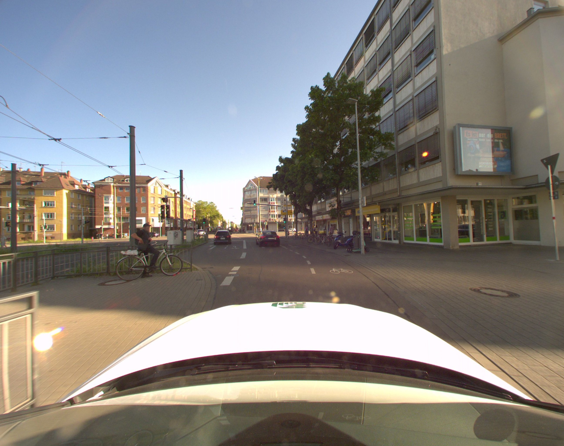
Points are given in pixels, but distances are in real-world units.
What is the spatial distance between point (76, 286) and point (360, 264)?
355 inches

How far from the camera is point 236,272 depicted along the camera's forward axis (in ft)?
24.2

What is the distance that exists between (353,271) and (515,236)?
13.0 meters

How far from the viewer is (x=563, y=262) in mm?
7724

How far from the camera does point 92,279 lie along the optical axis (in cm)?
651

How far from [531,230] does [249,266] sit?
51.9 ft

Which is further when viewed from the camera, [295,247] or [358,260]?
[295,247]

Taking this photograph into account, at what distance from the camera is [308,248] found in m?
16.7

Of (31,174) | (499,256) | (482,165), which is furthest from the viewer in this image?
(31,174)

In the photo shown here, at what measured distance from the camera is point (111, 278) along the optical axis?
21.6 feet

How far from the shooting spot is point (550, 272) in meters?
6.42

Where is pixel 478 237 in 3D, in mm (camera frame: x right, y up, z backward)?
(11267, -880, -12343)

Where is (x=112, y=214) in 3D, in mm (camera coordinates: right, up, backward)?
(-53518, 2097, -64970)

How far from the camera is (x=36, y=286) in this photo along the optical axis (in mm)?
5831

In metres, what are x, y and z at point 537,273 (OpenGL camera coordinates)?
(7.46, -1.52, -6.26)

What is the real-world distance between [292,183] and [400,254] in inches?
593

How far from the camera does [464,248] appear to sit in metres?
11.7

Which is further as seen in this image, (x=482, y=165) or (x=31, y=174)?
(x=31, y=174)

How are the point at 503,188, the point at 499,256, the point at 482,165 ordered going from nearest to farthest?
the point at 499,256 < the point at 503,188 < the point at 482,165

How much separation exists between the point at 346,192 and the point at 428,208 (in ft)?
31.4

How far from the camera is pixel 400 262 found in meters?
8.51

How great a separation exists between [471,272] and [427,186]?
847 cm

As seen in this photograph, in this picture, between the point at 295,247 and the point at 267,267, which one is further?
the point at 295,247
